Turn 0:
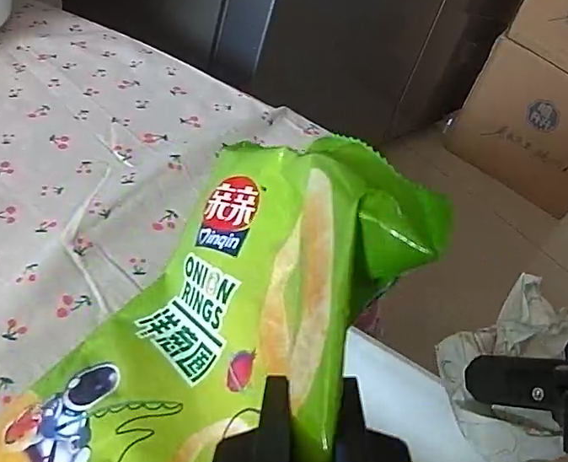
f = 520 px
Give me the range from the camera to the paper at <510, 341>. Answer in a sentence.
The camera sees the paper at <510, 341> at a depth of 18.5 cm.
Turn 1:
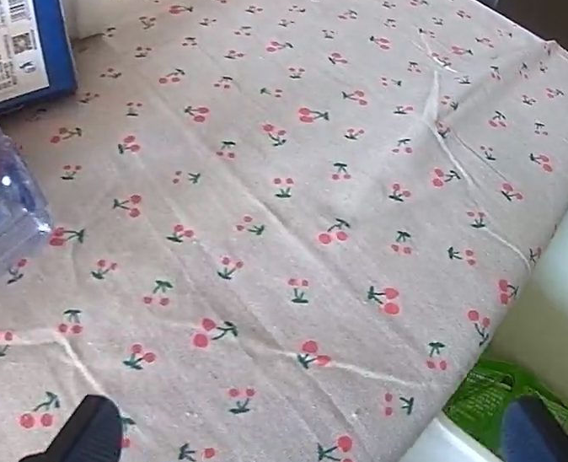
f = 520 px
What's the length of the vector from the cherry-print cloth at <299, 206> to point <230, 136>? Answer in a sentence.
The straight-line distance between the cherry-print cloth at <299, 206> and point <230, 136> is 5.9 cm.
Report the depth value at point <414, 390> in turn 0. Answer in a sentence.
The camera sees point <414, 390> in turn 0 at a depth of 32.3 cm.
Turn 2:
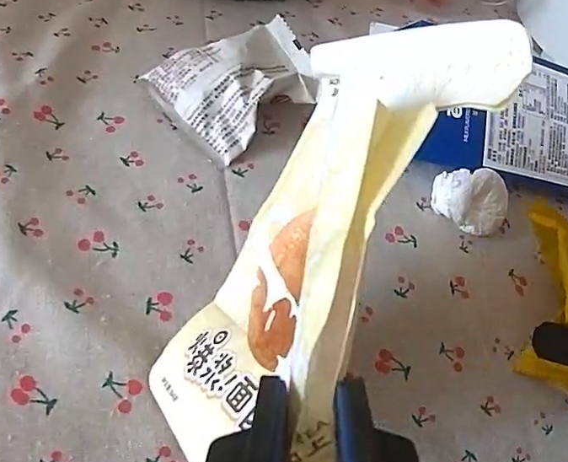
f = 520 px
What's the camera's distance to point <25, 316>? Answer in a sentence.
Relative to the camera, point <25, 316> sits at a depth of 18.7 cm.
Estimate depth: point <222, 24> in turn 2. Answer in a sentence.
Point <222, 24> in turn 2 has a depth from the camera of 34.7 cm.
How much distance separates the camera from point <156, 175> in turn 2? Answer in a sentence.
The distance from the camera to point <156, 175> in turn 2 is 25.2 cm.
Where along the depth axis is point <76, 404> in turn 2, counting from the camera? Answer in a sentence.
Point <76, 404> in turn 2 sits 17.2 cm from the camera.
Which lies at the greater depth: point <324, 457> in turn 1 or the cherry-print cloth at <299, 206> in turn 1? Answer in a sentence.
As for point <324, 457> in turn 1 and the cherry-print cloth at <299, 206> in turn 1, the farther away is the cherry-print cloth at <299, 206> in turn 1.
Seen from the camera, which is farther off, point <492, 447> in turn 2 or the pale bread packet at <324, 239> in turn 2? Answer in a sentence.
Out of point <492, 447> in turn 2 and the pale bread packet at <324, 239> in turn 2, the one further from the camera is point <492, 447> in turn 2.
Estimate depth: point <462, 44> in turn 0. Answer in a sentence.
As far as I can tell, point <462, 44> in turn 0 is 95.6 cm from the camera.
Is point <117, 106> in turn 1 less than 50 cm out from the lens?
yes
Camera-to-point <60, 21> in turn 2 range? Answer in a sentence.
Point <60, 21> in turn 2 has a depth from the camera of 30.0 cm.
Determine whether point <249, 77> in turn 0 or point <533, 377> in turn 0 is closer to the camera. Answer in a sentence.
In the depth comparison of point <249, 77> in turn 0 and point <533, 377> in turn 0, the closer one is point <533, 377> in turn 0.
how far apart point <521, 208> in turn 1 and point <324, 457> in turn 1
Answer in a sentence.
The Euclidean distance from point <521, 208> in turn 1 to point <324, 457> in turn 1 measures 17.5 cm.
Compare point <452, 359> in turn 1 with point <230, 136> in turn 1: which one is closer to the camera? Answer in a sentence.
Point <452, 359> in turn 1 and point <230, 136> in turn 1 differ in depth, and the closer of them is point <452, 359> in turn 1.
